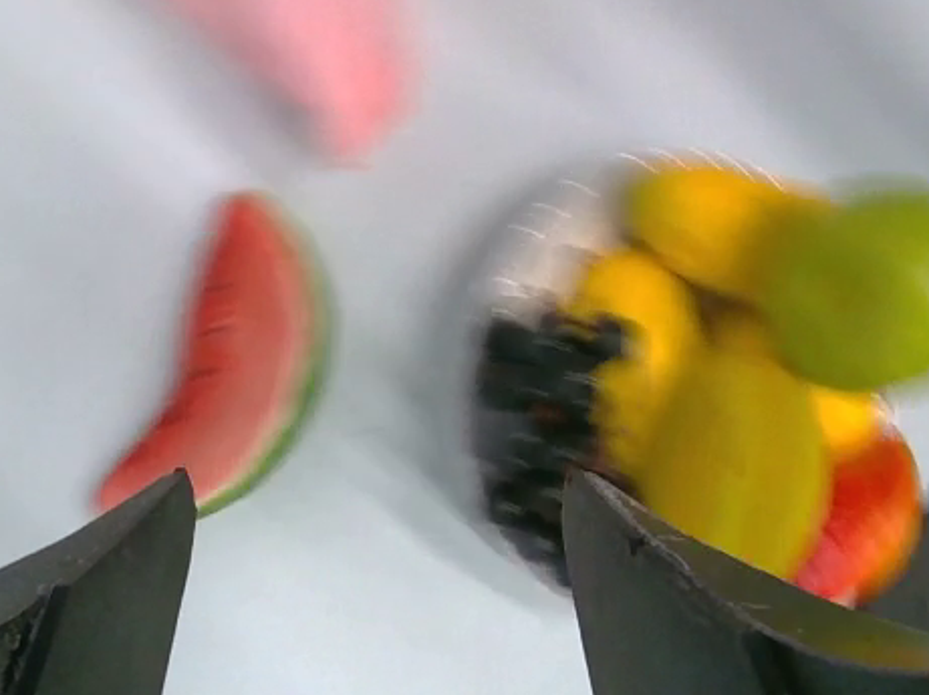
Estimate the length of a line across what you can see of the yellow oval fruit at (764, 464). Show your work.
True size ≈ 6.4 cm
Edge pixels: (662, 416), (828, 494)
Size in the image = sqrt((828 - 662)^2 + (494 - 416)^2) = 183 px
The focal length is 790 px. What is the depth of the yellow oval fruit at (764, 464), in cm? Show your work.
Depth = focal length * true size / size in the image = 790 * 6.4 / 183 = 27.6 cm
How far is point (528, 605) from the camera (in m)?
0.373
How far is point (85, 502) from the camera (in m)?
0.332
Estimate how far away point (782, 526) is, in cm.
27.5
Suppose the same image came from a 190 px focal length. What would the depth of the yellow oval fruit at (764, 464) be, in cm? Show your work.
Depth = focal length * true size / size in the image = 190 * 6.4 / 183 = 6.6 cm
